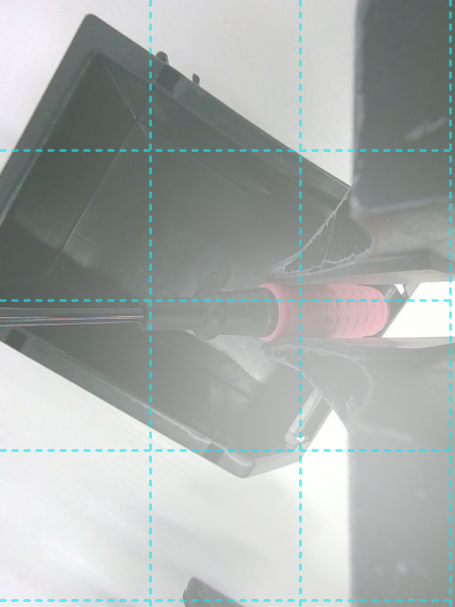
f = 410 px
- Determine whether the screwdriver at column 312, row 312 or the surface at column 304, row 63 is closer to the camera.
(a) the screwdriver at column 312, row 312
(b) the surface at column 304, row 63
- (a) the screwdriver at column 312, row 312
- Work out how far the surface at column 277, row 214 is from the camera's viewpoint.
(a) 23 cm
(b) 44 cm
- (a) 23 cm
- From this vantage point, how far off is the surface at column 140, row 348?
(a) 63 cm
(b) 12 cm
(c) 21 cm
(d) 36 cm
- (c) 21 cm
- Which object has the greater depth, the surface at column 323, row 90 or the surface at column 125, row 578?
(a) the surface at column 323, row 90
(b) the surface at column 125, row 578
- (b) the surface at column 125, row 578
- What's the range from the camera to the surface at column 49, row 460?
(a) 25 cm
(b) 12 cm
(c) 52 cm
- (a) 25 cm
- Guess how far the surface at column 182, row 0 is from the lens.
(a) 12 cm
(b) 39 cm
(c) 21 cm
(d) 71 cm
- (c) 21 cm
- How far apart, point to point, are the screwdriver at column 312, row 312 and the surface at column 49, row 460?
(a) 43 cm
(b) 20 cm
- (b) 20 cm
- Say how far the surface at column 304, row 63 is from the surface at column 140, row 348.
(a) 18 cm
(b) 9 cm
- (a) 18 cm
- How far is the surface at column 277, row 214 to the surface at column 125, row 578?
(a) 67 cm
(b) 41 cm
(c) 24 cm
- (c) 24 cm
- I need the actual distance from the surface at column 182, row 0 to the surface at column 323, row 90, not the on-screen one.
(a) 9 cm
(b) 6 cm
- (a) 9 cm
